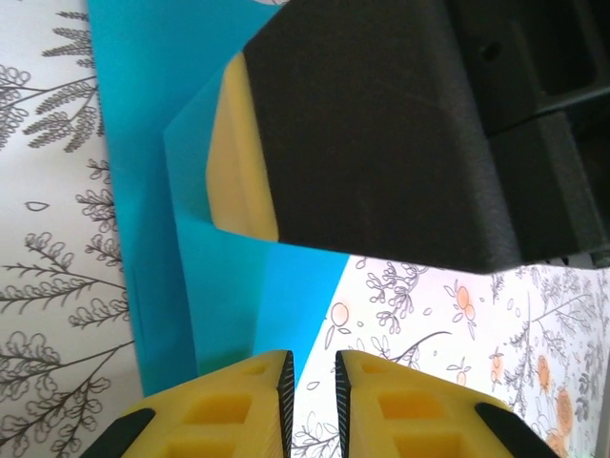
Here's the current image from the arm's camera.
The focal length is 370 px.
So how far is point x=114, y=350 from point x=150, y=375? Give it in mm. 11
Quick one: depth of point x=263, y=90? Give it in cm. 6.4
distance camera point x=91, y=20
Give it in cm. 10.3
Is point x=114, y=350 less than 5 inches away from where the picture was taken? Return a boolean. true
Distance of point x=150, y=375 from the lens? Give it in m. 0.097
